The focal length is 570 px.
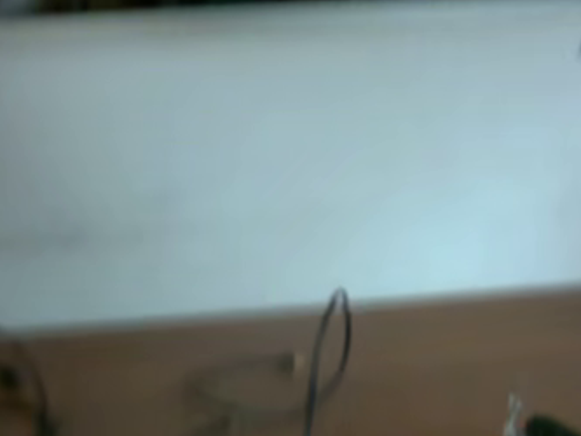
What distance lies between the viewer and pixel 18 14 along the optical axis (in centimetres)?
64.4

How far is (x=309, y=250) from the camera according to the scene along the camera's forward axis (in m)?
0.76

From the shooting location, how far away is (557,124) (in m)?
0.75

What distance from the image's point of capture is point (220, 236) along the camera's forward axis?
73.5 cm

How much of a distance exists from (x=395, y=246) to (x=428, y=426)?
0.27m

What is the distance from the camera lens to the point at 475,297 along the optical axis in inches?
32.03

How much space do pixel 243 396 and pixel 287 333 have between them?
13.3 cm

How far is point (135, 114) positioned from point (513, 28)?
1.509ft

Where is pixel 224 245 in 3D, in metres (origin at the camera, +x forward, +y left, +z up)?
(0.739, 0.088, -0.036)

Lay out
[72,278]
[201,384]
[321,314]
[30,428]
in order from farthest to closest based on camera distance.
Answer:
[321,314]
[72,278]
[201,384]
[30,428]

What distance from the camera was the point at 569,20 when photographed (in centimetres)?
70.2

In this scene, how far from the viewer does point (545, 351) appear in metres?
0.69

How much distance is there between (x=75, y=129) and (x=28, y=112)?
0.06 meters

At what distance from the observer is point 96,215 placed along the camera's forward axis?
2.296 feet

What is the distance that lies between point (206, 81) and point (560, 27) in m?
0.43

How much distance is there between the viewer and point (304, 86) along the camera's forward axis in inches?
26.89

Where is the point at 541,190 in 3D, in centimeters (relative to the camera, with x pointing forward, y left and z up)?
(77.7, -33.3, 3.5)

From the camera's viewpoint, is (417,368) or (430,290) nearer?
(417,368)

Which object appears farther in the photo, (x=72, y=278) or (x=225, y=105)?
(x=72, y=278)

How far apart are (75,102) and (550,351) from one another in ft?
2.08

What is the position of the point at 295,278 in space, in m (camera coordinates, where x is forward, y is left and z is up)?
(0.771, -0.006, -0.082)

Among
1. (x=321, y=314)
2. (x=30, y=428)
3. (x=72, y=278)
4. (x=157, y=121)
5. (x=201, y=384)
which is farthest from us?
(x=321, y=314)

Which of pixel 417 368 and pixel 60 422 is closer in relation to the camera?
pixel 60 422
